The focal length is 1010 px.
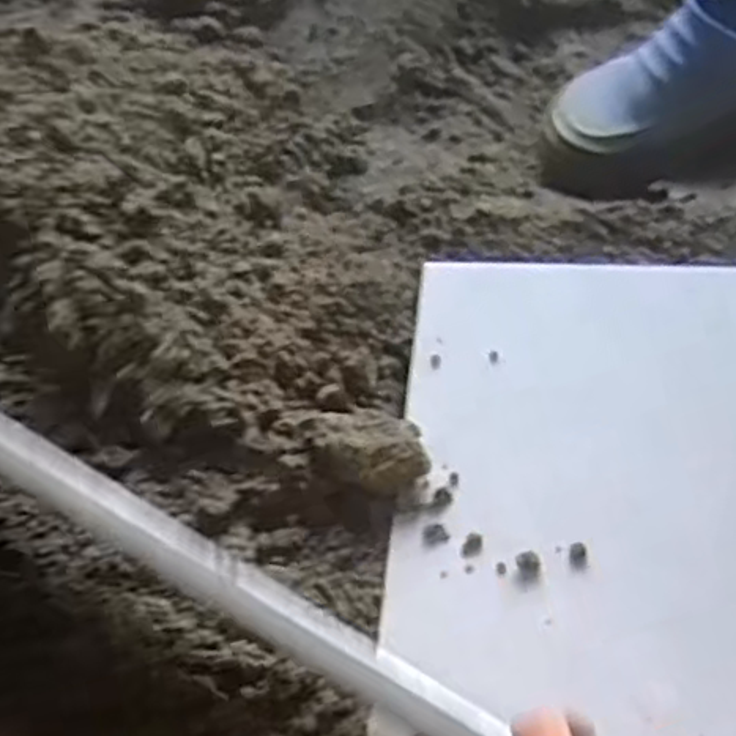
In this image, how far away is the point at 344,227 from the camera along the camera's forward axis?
786mm

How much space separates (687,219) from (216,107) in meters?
0.407

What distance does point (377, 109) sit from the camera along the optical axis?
0.894 meters

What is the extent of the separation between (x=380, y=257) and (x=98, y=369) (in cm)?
21.1

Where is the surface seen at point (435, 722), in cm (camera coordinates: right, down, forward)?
(3.1, 16.0, 44.6)

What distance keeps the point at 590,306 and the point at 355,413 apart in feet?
0.600

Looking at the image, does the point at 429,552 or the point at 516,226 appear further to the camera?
the point at 516,226

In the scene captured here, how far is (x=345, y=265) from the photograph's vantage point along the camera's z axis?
2.394 feet

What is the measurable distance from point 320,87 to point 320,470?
0.434 metres

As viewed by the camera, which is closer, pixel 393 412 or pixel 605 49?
pixel 393 412

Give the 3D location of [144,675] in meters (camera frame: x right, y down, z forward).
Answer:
(-0.128, 0.178, 0.589)

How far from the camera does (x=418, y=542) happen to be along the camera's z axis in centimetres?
60.4

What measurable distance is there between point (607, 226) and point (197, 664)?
16.01 inches

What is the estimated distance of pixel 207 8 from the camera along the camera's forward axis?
3.268 feet

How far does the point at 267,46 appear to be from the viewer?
0.968m

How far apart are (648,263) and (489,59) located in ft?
1.017

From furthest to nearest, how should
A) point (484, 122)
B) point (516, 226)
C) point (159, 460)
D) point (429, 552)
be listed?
point (484, 122), point (516, 226), point (159, 460), point (429, 552)

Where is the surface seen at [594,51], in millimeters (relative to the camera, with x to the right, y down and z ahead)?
(211, -293, 934)

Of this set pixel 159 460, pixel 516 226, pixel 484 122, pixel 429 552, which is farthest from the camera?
pixel 484 122

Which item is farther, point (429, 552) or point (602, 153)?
point (602, 153)

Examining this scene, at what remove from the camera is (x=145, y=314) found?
0.685 meters

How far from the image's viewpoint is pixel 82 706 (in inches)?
22.84

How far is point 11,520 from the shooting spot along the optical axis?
65.8cm
